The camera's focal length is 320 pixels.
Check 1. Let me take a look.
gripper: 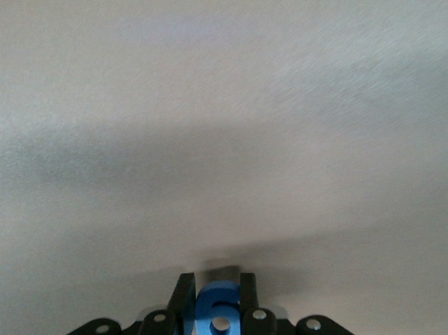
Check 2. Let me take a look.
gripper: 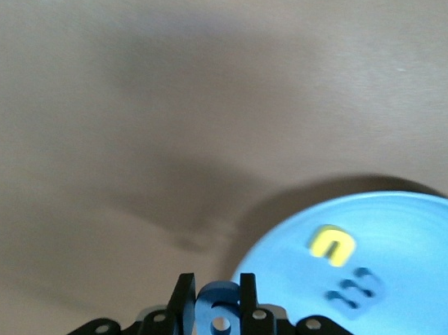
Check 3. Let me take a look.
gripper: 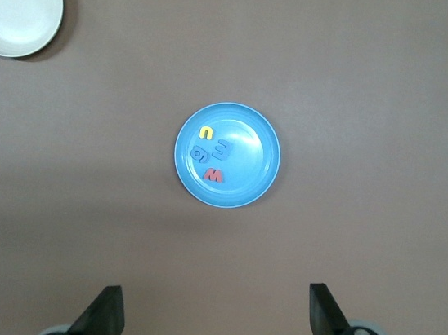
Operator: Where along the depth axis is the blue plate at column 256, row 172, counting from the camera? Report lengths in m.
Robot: Approximately 0.609 meters.
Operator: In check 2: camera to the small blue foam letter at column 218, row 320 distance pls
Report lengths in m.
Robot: Approximately 0.159 meters.
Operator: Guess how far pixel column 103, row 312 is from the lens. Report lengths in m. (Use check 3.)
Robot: Approximately 0.128 meters.
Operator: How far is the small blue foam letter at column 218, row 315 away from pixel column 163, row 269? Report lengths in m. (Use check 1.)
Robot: Approximately 0.042 meters.
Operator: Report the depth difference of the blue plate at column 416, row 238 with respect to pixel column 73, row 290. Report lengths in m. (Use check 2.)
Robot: Approximately -0.065 meters.
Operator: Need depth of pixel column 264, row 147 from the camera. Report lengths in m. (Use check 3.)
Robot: Approximately 0.604 meters.
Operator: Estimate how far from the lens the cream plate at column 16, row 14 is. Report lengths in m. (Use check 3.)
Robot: Approximately 0.615 meters.
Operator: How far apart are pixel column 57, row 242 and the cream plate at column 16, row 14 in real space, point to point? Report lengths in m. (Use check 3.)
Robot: Approximately 0.447 meters.
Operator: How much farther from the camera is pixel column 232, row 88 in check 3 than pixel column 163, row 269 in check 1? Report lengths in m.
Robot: 0.433 meters.
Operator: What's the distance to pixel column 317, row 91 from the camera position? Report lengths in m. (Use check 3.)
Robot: Approximately 0.594 meters.
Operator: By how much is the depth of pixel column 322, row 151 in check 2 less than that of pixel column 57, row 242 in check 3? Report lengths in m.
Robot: 0.455 meters.
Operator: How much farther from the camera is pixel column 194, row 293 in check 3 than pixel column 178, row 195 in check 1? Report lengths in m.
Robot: 0.477 meters.
